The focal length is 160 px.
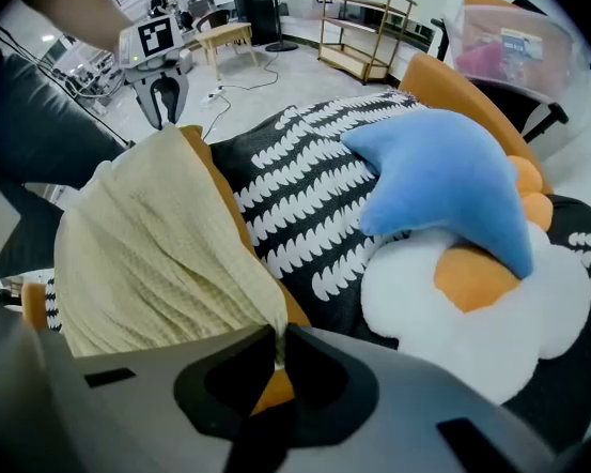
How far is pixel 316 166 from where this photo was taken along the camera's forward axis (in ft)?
0.893

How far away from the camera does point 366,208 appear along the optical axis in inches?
7.95

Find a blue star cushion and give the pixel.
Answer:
(445, 179)

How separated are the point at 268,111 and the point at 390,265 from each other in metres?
1.107

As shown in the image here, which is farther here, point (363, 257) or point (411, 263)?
point (363, 257)

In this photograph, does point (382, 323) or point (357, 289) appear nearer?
point (382, 323)

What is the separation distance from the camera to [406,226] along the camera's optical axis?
0.180 m

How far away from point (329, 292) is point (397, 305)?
9.3cm

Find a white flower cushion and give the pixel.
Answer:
[477,308]

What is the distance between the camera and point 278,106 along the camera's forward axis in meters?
0.885

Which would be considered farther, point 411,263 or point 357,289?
point 357,289

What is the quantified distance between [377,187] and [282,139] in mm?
215

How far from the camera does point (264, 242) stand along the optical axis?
0.248 metres

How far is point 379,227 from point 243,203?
0.219m

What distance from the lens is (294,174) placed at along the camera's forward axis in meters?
0.275

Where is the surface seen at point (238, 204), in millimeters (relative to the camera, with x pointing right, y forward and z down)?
(-100, 271, -57)

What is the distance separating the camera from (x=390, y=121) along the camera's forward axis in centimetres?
21.2

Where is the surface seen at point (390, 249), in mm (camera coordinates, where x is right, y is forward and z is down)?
(137, 213, 18)

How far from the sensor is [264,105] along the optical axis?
2.945 feet
